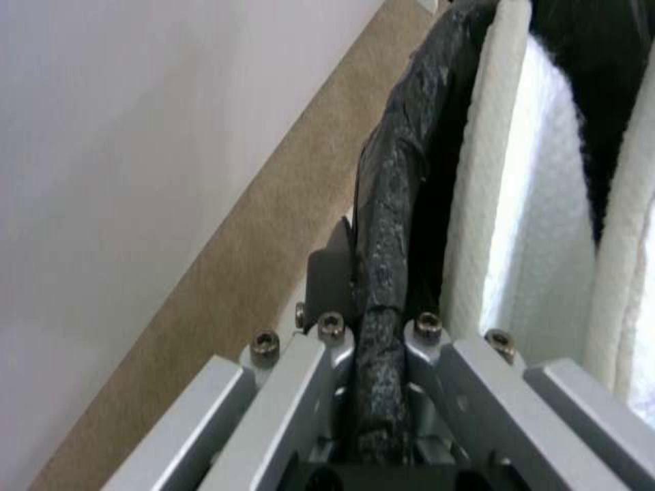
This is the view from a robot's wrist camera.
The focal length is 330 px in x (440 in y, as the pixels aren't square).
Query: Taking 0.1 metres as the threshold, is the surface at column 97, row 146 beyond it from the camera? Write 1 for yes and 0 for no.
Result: 1
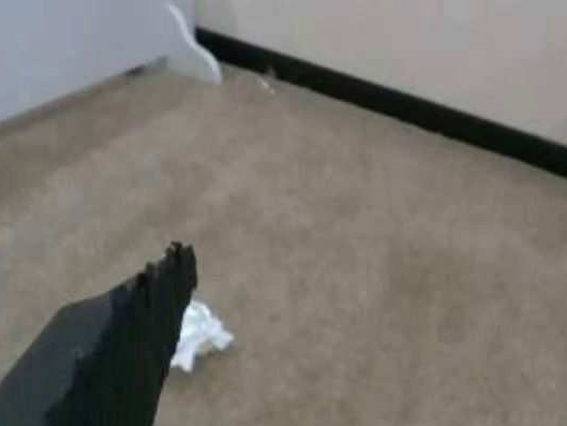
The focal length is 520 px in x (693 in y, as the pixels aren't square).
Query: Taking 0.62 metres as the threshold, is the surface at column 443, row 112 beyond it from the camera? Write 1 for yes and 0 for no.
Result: 1
